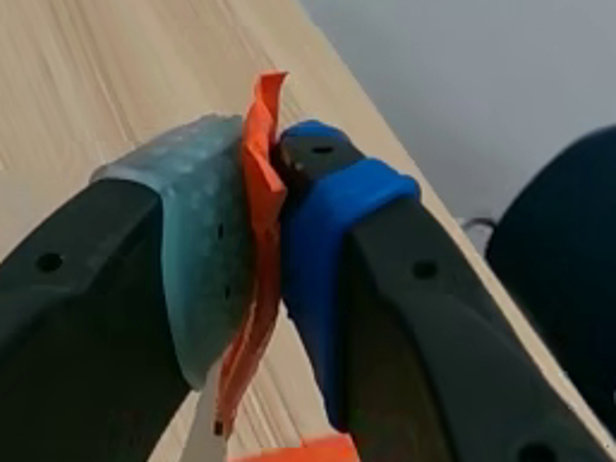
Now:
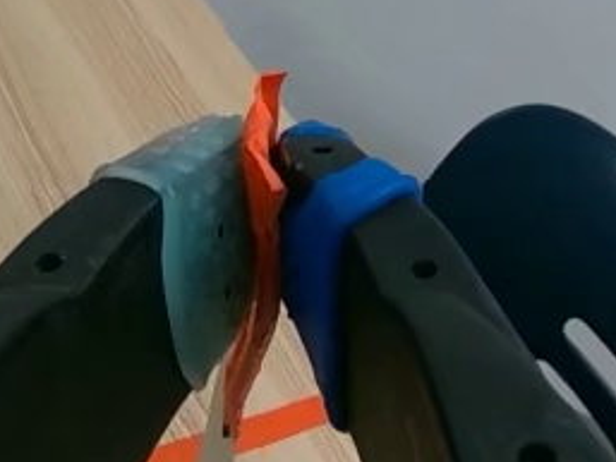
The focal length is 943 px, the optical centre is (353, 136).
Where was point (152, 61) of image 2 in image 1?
[247, 59]
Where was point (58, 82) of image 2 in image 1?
[155, 77]
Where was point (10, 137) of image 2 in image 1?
[107, 131]
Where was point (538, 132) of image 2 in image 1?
out of view
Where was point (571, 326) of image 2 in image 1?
out of view
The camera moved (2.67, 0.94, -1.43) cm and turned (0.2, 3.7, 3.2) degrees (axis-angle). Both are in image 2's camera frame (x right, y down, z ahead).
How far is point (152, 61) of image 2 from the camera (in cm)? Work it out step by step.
Match in image 1: (247, 59)
Lens distortion: small
Corrected for the turn = (247, 59) rotated by (-0.2, -3.7, -3.2) degrees = (181, 69)
Disparity in x = 181 - 152 = 29 px
Pixels from centre = 181 - 353 = -172 px
Depth = (focal length · move right - pixels from centre · move ahead) / disparity = (943 · 2.67 - (-172) · (-1.43)) / 29 = (2517.81 - 245.96) / 29 = 2271.85 / 29 = 78.3 cm
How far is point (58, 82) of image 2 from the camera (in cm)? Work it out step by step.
Match in image 1: (155, 77)
Lens distortion: small
Corrected for the turn = (155, 77) rotated by (-0.2, -3.7, -3.2) degrees = (88, 92)
Disparity in x = 88 - 58 = 30 px
Pixels from centre = 88 - 353 = -265 px
Depth = (focal length · move right - pixels from centre · move ahead) / disparity = (943 · 2.67 - (-265) · (-1.43)) / 30 = (2517.81 - 378.95) / 30 = 2138.86 / 30 = 71.3 cm
